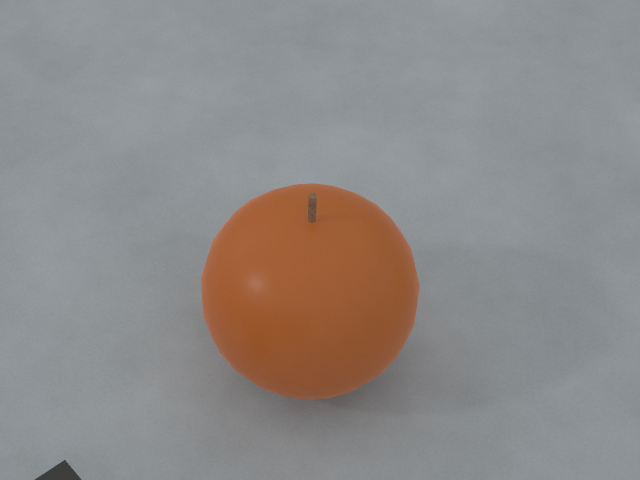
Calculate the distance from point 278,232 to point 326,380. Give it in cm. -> 4.8 centimetres
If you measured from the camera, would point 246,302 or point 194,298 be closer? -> point 246,302
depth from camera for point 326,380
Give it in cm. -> 34.2 centimetres
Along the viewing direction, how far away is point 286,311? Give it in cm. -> 33.0 centimetres
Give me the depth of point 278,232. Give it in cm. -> 33.8 centimetres
